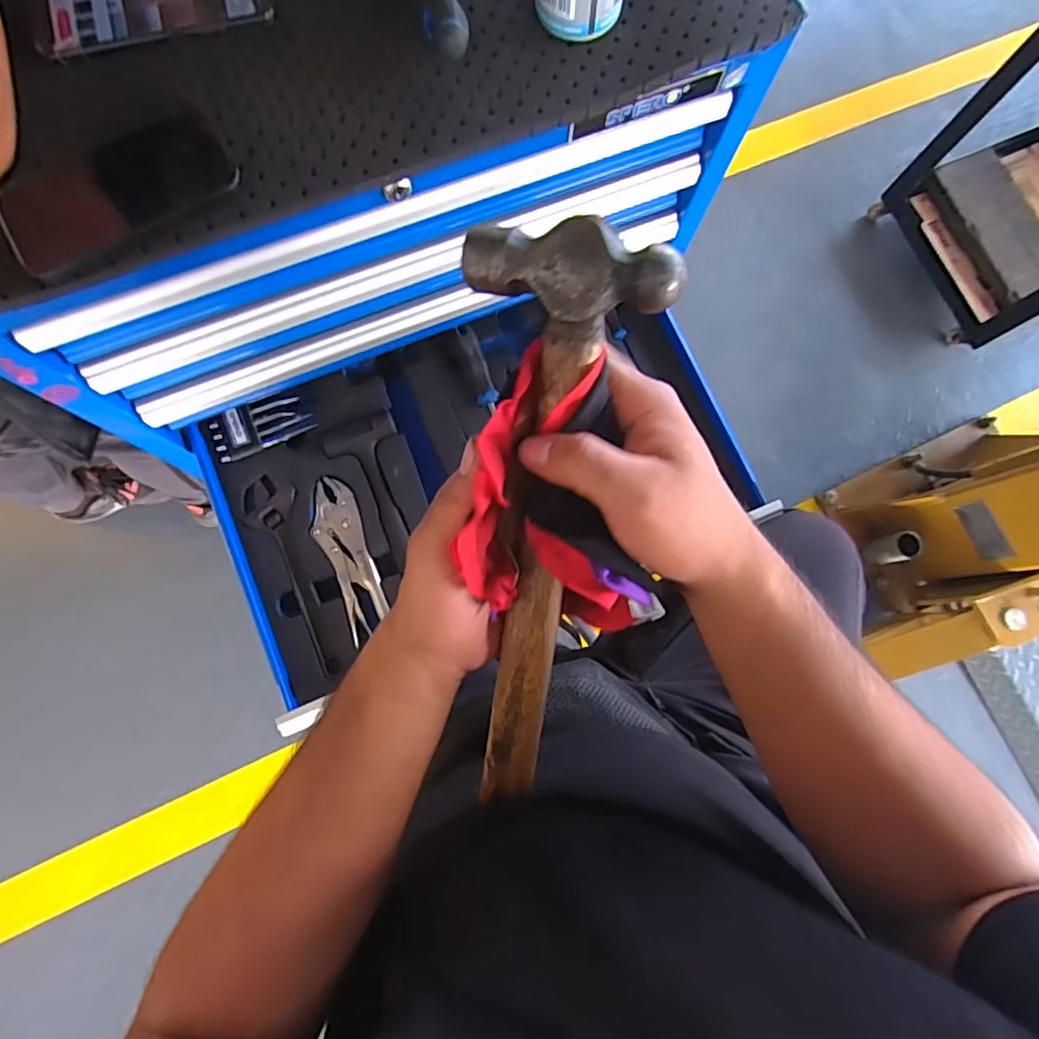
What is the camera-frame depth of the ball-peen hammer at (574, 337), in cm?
29.9
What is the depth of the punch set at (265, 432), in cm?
70.5
